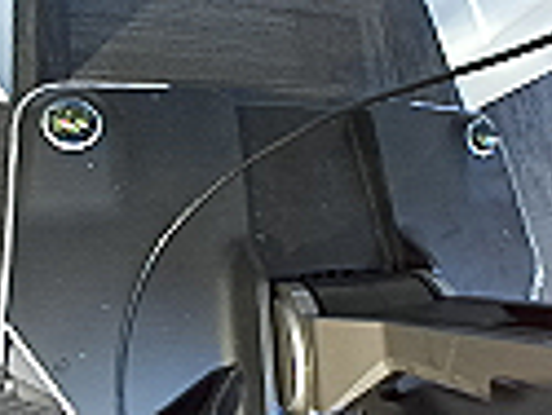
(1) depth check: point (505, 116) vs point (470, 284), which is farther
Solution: It's point (505, 116).
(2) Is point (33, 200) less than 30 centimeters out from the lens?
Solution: No
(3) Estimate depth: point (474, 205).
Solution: About 56.7 centimeters from the camera.
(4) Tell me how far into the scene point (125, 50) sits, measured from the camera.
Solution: Point (125, 50) sits about 73.9 centimeters away.
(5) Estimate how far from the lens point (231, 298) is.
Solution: Somewhere near 41.5 centimeters.
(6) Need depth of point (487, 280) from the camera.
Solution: 53.2 centimeters, roughly.
